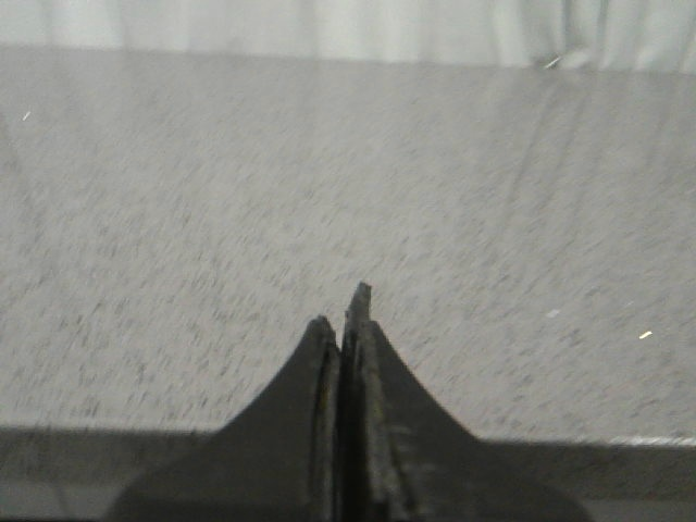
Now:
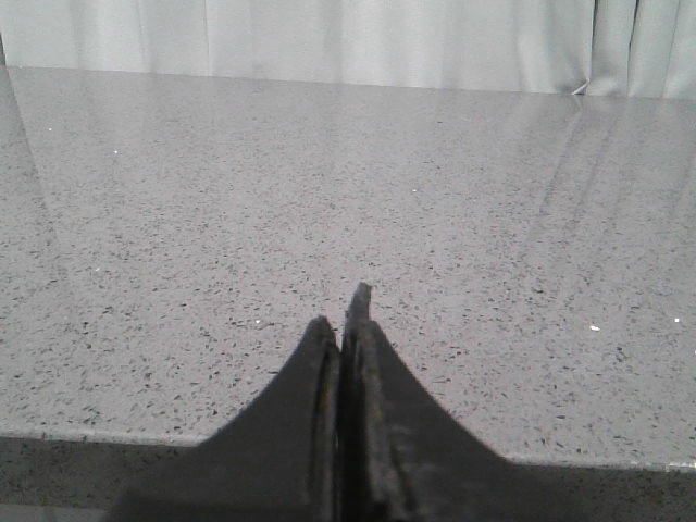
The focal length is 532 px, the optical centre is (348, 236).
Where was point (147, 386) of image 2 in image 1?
[141, 377]
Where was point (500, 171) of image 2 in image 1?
[473, 154]
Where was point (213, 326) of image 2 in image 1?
[200, 319]
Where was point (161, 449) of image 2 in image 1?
[157, 435]
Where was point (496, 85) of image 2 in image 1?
[471, 60]
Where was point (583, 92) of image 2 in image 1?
[556, 66]
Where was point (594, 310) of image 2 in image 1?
[554, 296]
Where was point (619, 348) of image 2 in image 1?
[573, 333]
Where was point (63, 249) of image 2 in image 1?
[51, 246]
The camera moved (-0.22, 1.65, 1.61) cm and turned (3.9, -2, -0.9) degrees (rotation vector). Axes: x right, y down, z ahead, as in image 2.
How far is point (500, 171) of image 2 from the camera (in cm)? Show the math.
Match in image 1: (473, 154)
Lens distortion: small
Corrected for the turn = (473, 154) rotated by (-3.9, 2, 0.9) degrees = (493, 192)
Disparity in y = 192 - 171 = 21 px
Pixels from centre = 192 - 236 = -44 px
Depth = (focal length * move down - pixels from centre * move ahead) / disparity = (532 * 1.65 - (-44) * 1.61) / 21 = (877.8 - (-70.84)) / 21 = 948.64 / 21 = 45.2 cm
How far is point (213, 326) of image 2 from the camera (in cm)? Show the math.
Match in image 1: (200, 319)
Lens distortion: small
Corrected for the turn = (200, 319) rotated by (-3.9, 2, 0.9) degrees = (216, 353)
Disparity in y = 353 - 326 = 27 px
Pixels from centre = 353 - 236 = 117 px
Depth = (focal length * move down - pixels from centre * move ahead) / disparity = (532 * 1.65 - 117 * 1.61) / 27 = (877.8 - 188.37) / 27 = 689.43 / 27 = 25.5 cm
